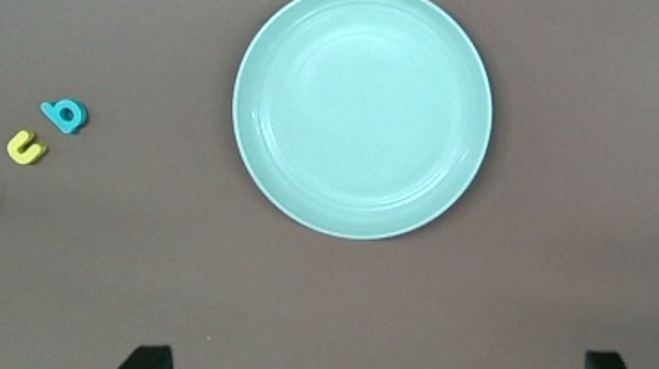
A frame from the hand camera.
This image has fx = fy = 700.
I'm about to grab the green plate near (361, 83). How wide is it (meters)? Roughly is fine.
0.20
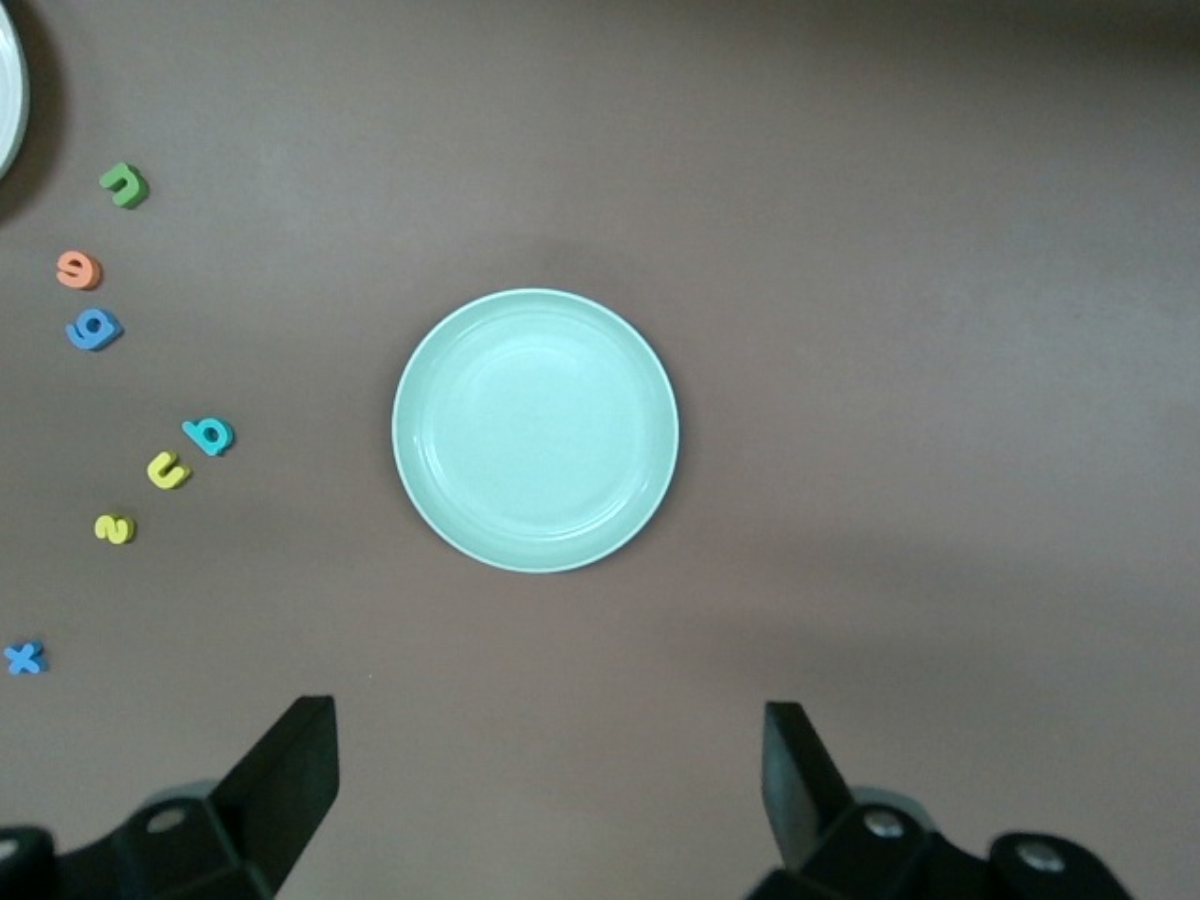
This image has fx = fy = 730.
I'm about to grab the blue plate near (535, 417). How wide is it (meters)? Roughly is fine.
0.20
